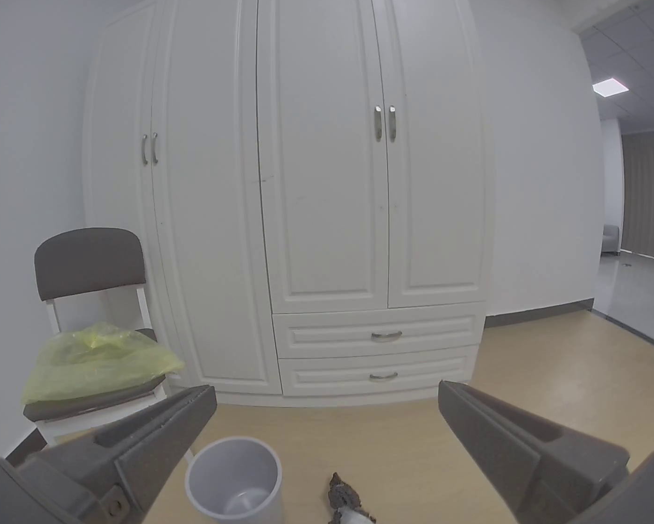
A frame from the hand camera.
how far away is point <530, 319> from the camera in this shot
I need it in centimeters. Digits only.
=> 143
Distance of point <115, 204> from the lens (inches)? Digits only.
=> 28
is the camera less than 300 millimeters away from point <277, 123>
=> no
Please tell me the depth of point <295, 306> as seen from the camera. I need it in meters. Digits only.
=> 0.80
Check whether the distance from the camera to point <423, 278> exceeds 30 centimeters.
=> yes
